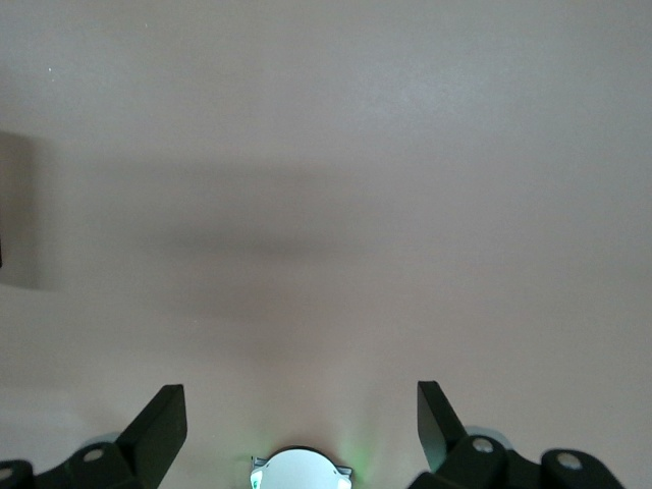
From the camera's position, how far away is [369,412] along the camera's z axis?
0.693 m

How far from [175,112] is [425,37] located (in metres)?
0.358

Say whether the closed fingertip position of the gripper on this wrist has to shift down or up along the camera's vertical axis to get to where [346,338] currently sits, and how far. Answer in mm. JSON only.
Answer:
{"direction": "down", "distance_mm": 93}

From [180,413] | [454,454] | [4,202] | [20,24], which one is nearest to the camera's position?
[454,454]

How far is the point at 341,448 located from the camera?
28.40 inches

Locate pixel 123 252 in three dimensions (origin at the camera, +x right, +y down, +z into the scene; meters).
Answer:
(-0.329, 0.010, 0.629)

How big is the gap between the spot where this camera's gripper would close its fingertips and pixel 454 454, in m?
0.074

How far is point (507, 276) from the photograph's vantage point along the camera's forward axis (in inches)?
23.78

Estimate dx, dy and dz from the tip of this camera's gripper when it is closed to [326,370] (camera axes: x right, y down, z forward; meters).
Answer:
(0.007, 0.152, 0.509)

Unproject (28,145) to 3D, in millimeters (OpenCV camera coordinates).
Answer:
(-450, -151, 584)

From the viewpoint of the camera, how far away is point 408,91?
535 mm

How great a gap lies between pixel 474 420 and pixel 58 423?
772 mm

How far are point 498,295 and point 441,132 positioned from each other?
268 millimetres

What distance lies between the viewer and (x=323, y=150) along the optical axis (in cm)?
56.5

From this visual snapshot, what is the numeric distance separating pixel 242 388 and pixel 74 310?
0.317 meters

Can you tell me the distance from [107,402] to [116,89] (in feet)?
1.804

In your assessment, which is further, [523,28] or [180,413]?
[523,28]

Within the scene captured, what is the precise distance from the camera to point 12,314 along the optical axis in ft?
2.218

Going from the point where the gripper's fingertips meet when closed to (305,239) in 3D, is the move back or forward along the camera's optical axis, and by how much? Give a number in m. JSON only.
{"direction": "forward", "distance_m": 0.442}

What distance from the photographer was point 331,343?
0.657m

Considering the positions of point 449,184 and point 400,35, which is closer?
point 400,35

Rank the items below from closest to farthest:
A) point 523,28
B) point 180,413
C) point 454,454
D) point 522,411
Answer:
point 454,454
point 180,413
point 523,28
point 522,411

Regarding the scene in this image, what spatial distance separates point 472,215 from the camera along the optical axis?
580 mm

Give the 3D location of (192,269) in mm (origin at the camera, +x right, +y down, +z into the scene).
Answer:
(-219, 37, 631)

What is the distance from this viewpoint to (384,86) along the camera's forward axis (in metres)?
0.534

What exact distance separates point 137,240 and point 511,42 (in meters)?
0.611

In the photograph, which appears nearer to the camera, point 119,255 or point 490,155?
point 490,155
